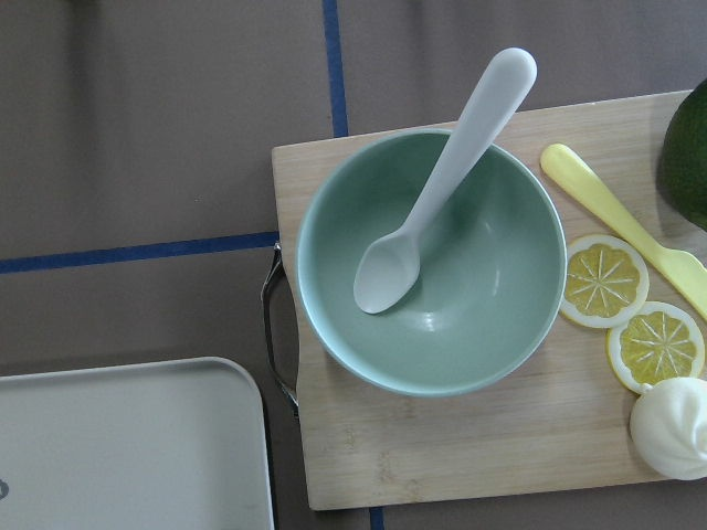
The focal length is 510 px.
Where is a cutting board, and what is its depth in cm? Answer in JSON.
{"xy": [546, 430], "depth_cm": 32.0}
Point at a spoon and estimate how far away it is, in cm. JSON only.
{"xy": [389, 267], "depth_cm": 29.6}
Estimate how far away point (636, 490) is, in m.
0.327
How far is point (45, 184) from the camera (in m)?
0.368
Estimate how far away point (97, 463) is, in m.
0.355
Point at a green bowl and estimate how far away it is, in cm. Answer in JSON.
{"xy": [479, 308], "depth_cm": 29.3}
